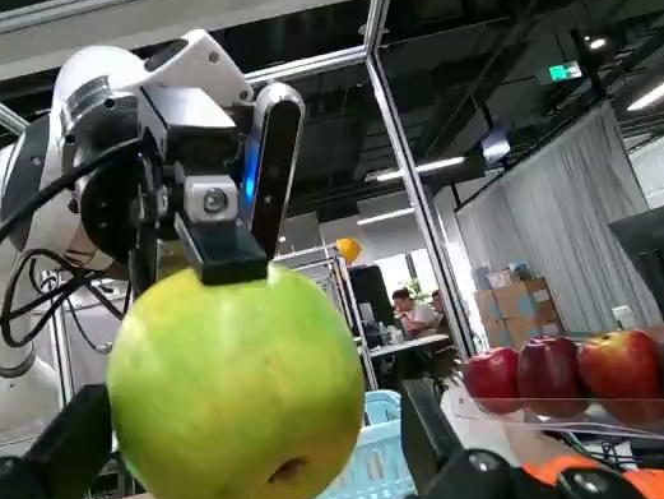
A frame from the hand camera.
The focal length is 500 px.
- jaw alignment to the green apple: 3 mm left, then 22 mm up
